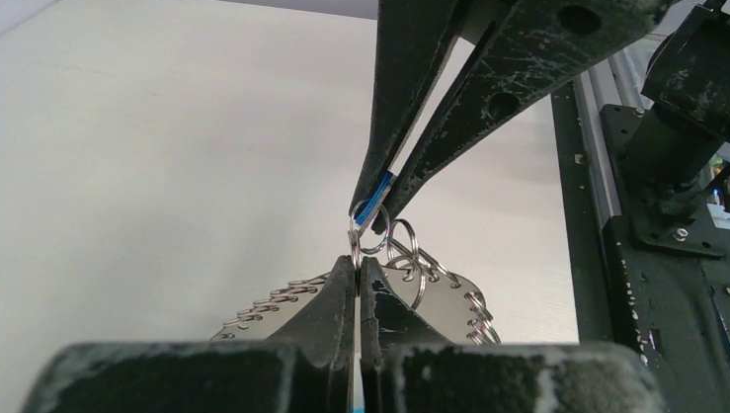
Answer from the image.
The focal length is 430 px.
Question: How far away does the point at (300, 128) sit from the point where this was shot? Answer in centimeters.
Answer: approx. 44.4 cm

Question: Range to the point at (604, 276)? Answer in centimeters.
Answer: approx. 34.4 cm

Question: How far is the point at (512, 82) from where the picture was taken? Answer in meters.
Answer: approx. 0.100 m

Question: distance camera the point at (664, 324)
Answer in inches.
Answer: approx. 11.8 in

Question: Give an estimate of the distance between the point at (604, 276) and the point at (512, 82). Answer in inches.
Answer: approx. 12.0 in

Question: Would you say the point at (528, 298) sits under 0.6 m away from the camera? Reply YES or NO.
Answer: YES

